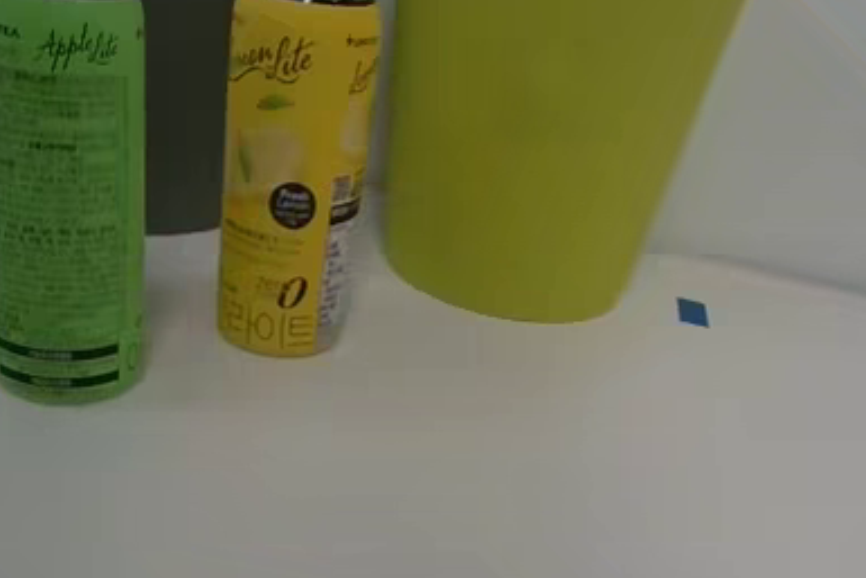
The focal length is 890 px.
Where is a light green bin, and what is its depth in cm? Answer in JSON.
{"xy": [556, 73], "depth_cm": 43.1}
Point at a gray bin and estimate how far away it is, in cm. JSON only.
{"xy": [183, 19], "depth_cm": 46.1}
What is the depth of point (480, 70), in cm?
44.0
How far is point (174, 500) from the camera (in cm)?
33.3
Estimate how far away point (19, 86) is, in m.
0.297
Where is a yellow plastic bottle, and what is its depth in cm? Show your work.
Location: (302, 140)
Edges: (227, 108), (373, 120)
Size in the image = sqrt((373 - 227)^2 + (120 - 108)^2) = 146 px
Actual size ≈ 6.3 cm
Depth = focal length * actual size / size in the image = 890 * 6.3 / 146 = 38.4 cm
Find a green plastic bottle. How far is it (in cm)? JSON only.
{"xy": [50, 131], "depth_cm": 30.7}
